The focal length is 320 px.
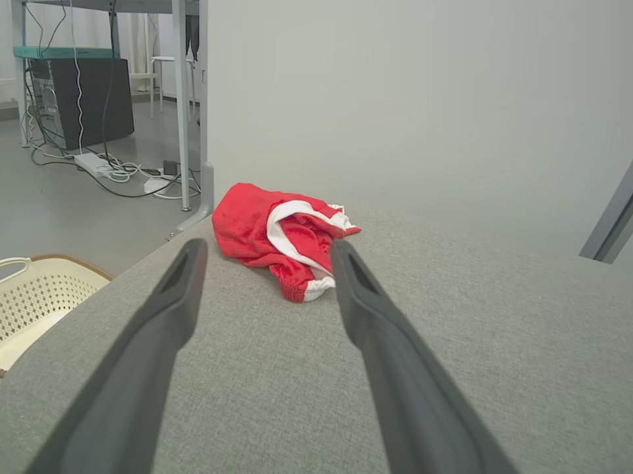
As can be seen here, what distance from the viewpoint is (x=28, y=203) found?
115.2cm

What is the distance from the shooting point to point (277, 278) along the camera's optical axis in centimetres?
32.0

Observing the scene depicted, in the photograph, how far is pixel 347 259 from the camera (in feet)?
0.31

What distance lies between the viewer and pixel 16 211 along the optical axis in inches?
43.09

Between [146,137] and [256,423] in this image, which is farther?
[146,137]

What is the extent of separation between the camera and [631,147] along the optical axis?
0.63 meters

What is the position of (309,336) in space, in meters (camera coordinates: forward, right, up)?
(0.264, -0.006, -0.081)

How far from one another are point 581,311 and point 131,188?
148.9 cm

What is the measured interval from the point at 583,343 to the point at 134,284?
0.41 m

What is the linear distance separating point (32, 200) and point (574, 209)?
176.3 centimetres

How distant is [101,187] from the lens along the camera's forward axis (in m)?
1.32

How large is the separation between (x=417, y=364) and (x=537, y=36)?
77.0 centimetres

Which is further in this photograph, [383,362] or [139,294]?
[139,294]

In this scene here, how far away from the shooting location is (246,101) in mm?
847

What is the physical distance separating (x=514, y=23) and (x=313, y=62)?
398 millimetres

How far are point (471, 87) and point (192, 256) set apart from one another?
747mm

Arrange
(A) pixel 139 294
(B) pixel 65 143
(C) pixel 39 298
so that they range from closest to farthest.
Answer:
(A) pixel 139 294, (C) pixel 39 298, (B) pixel 65 143

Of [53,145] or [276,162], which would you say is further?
[53,145]

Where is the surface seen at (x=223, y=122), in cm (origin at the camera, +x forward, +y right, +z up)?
(89.7, -27.0, 33.4)

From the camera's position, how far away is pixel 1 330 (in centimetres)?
55.7

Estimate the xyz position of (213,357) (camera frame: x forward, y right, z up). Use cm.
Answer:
(23.8, -7.8, -9.2)

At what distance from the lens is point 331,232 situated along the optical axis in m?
0.35

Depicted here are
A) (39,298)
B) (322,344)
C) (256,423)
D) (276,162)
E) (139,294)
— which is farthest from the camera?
(276,162)
